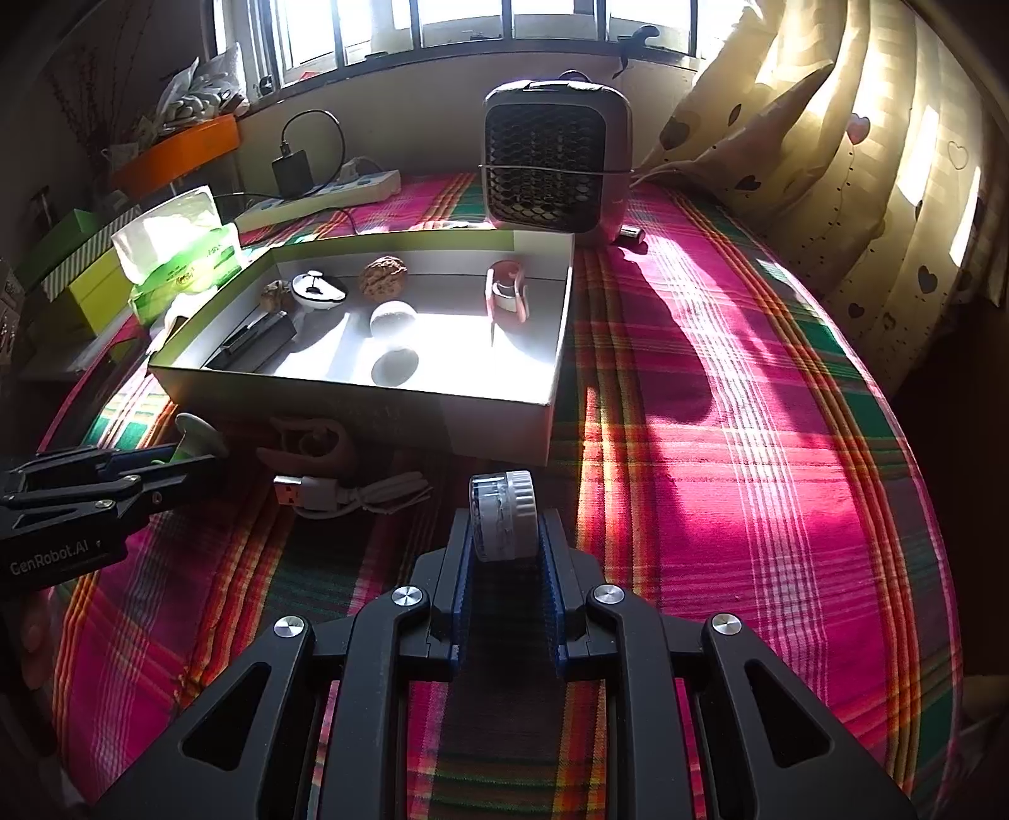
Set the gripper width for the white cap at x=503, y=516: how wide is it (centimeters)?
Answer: 2 cm
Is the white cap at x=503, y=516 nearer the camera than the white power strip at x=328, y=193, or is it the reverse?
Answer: the white cap
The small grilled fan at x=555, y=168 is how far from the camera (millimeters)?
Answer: 227 mm
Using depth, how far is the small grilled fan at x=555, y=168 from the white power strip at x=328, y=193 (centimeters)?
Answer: 33 cm
